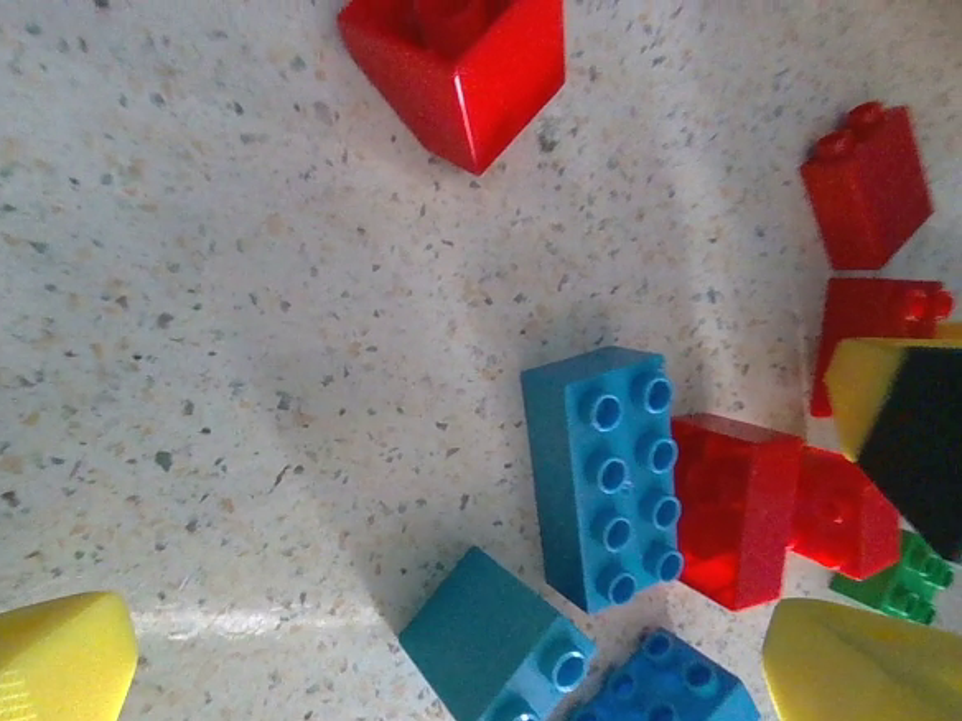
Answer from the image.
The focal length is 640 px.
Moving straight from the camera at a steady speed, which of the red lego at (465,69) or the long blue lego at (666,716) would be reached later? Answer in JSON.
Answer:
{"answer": "the long blue lego"}
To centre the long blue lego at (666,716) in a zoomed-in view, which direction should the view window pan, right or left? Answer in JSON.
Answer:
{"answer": "right"}
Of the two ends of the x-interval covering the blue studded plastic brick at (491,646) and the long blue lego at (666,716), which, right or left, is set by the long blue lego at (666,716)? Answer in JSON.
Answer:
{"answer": "right"}
